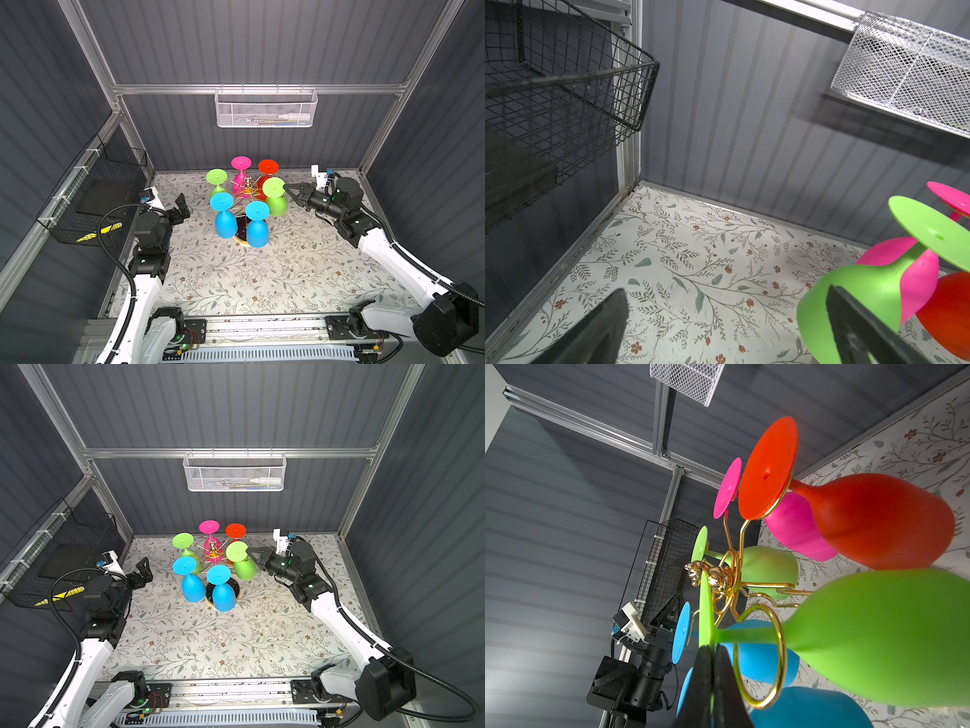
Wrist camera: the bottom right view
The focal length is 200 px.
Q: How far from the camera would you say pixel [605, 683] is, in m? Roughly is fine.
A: 0.36 m
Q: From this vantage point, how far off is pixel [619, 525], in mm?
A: 689 mm
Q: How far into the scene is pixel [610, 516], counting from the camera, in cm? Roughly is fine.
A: 68 cm
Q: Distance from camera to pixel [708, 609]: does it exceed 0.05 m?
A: Yes
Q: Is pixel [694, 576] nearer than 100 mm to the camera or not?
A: No
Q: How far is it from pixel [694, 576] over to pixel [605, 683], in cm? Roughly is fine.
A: 31 cm
